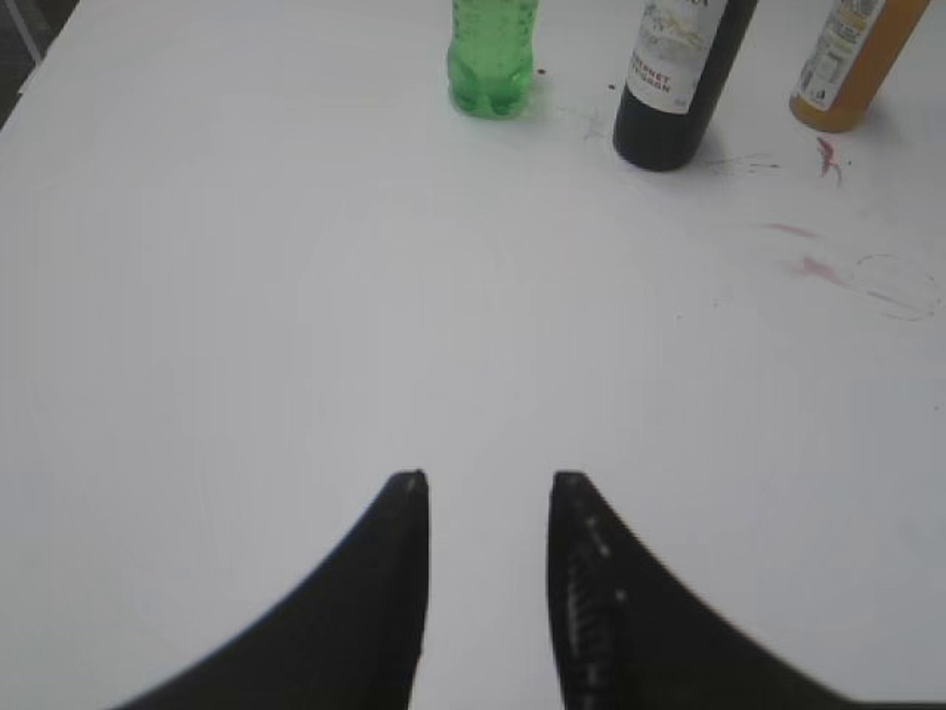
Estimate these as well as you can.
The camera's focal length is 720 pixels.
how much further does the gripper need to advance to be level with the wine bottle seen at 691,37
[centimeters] ~33.6 cm
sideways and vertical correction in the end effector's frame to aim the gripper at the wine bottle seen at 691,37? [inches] 4.5 in right; 3.3 in up
